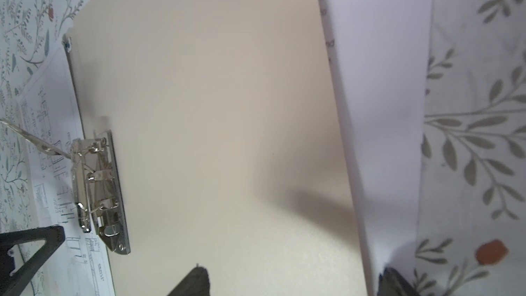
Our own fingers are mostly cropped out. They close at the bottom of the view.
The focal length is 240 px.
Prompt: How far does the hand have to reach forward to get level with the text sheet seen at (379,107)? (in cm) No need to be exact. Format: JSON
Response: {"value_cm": 3}

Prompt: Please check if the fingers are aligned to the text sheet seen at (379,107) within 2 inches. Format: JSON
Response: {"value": false}

